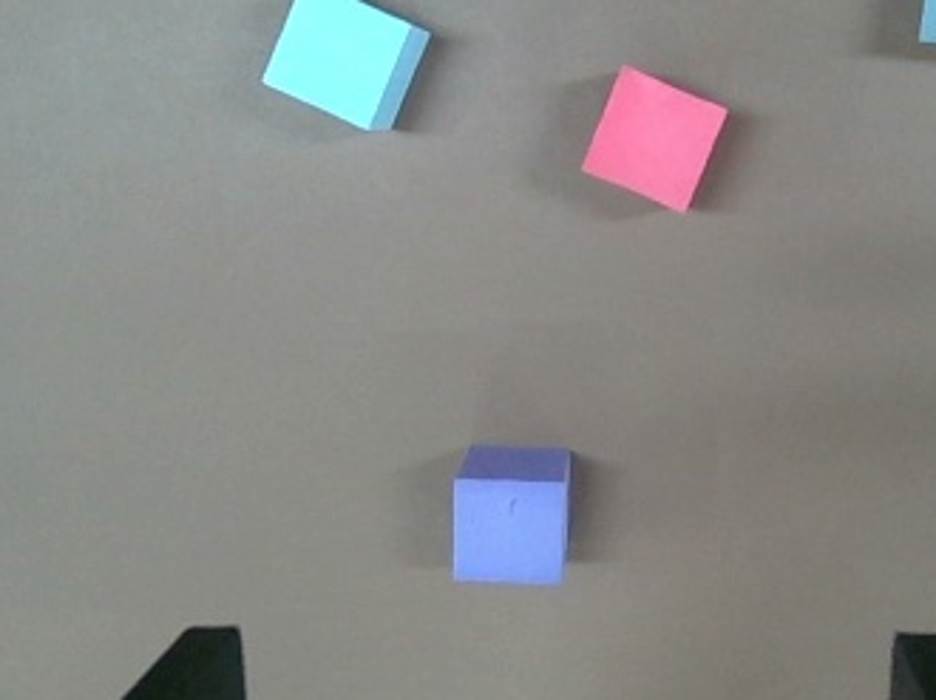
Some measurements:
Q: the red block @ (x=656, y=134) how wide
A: 0.059m.
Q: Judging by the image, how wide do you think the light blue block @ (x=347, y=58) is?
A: 0.070m.
